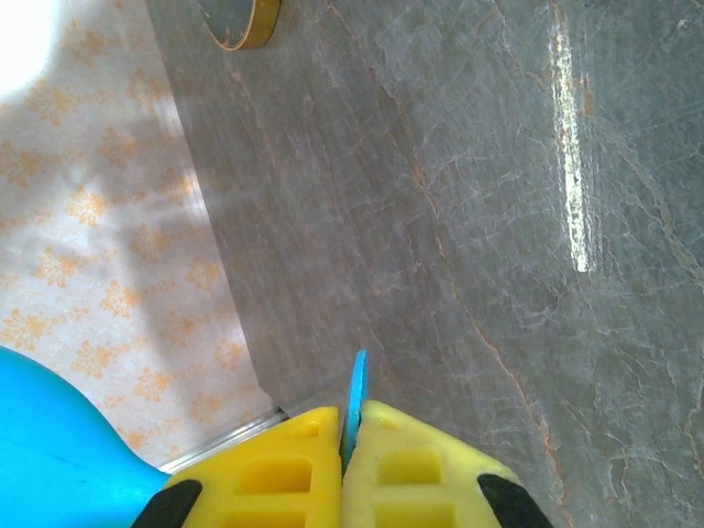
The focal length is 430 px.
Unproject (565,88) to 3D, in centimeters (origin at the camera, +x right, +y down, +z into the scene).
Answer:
(8.4, -6.7, 16.4)

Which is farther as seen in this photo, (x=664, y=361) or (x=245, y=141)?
(x=245, y=141)

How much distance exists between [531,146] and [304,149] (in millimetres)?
209

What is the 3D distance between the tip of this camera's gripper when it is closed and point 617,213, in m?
0.133

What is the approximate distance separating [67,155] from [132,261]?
0.168 m

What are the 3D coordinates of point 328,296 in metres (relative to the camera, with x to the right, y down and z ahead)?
(-0.017, 0.029, 0.403)

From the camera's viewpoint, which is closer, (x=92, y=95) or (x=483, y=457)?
(x=483, y=457)

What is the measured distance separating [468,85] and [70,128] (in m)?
0.597

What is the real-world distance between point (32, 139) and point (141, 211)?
0.526ft

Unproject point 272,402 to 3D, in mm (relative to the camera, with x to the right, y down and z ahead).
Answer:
(-134, 247, 780)

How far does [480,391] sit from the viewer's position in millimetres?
261

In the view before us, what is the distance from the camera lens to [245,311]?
68.1 centimetres

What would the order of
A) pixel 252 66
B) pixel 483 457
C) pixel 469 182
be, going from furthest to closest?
1. pixel 252 66
2. pixel 469 182
3. pixel 483 457

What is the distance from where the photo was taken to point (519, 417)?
23.9 centimetres

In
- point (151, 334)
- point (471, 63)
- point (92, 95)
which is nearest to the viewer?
point (471, 63)

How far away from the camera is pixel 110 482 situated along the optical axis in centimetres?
10.4

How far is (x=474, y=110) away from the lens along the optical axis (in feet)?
0.662

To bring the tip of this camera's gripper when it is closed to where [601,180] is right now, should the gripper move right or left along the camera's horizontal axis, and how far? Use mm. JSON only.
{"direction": "right", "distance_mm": 96}

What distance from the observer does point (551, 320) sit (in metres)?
0.202

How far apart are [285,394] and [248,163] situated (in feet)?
1.127

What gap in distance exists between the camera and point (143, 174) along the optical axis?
64.3 cm

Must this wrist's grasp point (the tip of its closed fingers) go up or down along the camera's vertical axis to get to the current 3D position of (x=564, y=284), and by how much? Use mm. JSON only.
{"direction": "up", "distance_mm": 26}

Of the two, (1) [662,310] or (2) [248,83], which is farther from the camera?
(2) [248,83]

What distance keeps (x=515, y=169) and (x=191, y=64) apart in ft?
1.553

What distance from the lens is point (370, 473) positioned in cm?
6.4

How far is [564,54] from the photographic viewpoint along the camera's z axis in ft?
0.524

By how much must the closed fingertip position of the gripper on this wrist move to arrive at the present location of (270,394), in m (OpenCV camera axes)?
(-0.128, 0.179, 0.622)
